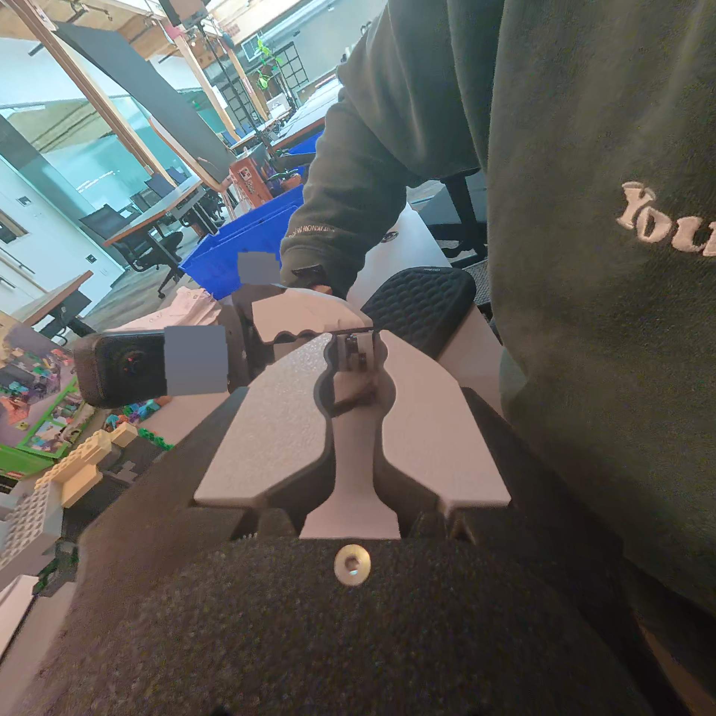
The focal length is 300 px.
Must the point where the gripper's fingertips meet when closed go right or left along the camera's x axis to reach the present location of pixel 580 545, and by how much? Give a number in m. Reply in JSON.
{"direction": "right", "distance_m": 0.043}

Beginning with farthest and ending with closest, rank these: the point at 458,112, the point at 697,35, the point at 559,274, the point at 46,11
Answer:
the point at 46,11, the point at 458,112, the point at 559,274, the point at 697,35

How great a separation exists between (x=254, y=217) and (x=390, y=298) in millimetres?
559

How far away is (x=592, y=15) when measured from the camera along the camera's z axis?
107mm

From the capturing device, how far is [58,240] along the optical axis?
4.682 m

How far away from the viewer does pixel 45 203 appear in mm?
4683

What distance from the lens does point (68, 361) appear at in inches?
21.61

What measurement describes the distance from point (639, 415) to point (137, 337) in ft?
0.870

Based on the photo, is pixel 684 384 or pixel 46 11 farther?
pixel 46 11

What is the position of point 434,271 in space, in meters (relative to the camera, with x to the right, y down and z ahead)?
(0.095, -0.108, 0.374)

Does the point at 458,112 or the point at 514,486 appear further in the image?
the point at 458,112

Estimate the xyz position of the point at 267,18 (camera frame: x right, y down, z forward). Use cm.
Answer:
(-142.2, -536.8, 474.4)

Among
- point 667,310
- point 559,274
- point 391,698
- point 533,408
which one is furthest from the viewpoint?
point 533,408

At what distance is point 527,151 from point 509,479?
0.525ft

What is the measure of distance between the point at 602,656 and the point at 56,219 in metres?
7.104

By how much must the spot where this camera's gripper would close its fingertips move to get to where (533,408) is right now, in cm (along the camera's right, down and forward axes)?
(11.4, 4.1, 4.9)

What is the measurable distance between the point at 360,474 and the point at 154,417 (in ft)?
1.204

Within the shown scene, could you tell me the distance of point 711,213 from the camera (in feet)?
0.295

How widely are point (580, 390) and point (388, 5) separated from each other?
11.87 inches

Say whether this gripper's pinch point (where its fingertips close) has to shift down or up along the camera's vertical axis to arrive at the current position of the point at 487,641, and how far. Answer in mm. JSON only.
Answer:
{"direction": "down", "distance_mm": 48}

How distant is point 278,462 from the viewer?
2.75 inches

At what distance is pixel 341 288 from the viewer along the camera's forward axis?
0.324 m

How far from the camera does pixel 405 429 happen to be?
3.14 inches

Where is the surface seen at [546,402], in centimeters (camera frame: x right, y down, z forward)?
(11.3, 2.7, 18.1)

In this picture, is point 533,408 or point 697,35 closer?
point 697,35

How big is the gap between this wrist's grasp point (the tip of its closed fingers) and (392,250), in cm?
39.1

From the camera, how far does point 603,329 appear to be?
0.137m
